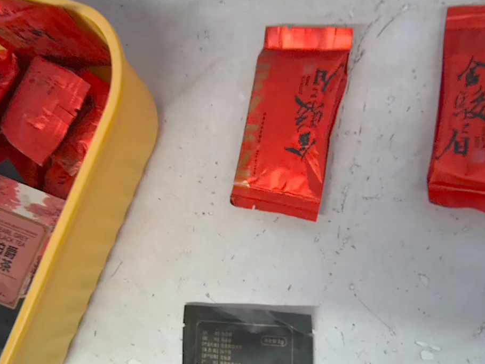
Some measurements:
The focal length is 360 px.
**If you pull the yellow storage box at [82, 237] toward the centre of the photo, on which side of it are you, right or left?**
Right.

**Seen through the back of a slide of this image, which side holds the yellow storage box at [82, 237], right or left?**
Right.

